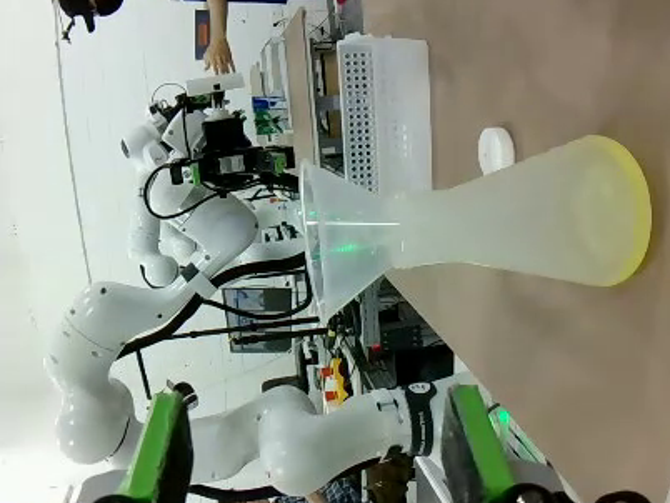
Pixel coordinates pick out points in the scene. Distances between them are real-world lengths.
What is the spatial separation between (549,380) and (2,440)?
4.829 metres

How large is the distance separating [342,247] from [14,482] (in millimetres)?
4417

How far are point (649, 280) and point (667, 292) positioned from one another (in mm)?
21

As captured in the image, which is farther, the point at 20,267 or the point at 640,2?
the point at 20,267

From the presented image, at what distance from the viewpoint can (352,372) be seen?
2.158 meters

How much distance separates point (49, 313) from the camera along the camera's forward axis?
4.699 metres

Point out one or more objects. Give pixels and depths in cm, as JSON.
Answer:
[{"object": "flask", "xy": [504, 220], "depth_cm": 35.7}]

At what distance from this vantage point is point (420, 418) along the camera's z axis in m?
0.948

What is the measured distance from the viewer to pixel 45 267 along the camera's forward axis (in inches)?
180.96

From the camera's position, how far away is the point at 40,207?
445.7cm

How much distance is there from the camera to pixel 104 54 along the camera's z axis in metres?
4.280

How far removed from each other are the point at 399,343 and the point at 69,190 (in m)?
3.425

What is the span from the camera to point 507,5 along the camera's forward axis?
511 mm

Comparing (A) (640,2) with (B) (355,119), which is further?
(B) (355,119)

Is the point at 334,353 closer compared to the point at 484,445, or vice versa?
the point at 484,445

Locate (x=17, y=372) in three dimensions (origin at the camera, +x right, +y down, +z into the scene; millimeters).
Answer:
(-2790, 1068, 4729)

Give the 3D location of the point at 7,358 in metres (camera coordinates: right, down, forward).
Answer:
(-2.855, 0.942, 4.673)

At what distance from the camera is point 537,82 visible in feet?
1.590
